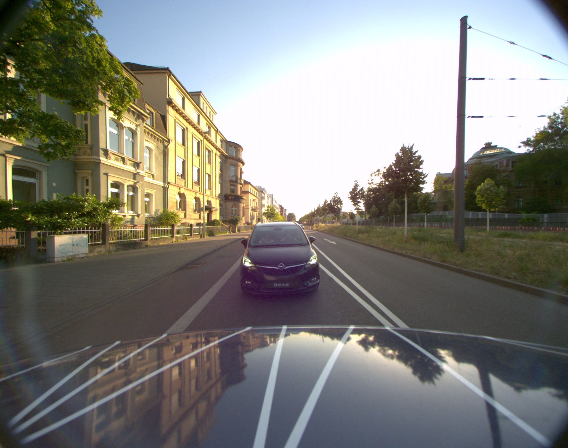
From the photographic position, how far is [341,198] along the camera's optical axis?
3165 centimetres

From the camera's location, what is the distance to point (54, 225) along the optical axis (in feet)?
23.9

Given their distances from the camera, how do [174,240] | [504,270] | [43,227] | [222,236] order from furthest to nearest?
[222,236], [174,240], [43,227], [504,270]

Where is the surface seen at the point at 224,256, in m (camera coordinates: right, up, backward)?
(-3.27, -1.61, -10.74)

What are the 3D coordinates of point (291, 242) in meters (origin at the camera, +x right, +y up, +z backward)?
(0.19, -0.51, -6.12)

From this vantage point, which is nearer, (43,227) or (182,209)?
(43,227)

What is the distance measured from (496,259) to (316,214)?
147ft

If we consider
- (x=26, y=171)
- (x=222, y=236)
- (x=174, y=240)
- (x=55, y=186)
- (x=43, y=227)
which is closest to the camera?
(x=43, y=227)

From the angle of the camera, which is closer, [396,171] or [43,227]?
[43,227]

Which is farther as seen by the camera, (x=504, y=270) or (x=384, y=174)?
(x=384, y=174)

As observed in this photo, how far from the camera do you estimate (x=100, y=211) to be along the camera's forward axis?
8819 millimetres

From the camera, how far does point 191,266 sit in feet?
27.1

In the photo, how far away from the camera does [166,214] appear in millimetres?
19088

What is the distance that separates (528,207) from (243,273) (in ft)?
213

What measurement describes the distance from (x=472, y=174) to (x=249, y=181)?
5868 cm

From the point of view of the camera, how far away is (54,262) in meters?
7.08

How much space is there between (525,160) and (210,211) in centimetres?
7139

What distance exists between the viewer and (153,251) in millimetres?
10938

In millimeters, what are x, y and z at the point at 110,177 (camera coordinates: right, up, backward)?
(-10549, 2959, -12071)

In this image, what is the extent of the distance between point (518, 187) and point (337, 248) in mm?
76658

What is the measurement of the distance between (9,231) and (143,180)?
8482 mm

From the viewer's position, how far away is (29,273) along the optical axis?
619 centimetres

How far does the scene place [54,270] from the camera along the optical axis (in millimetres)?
6640
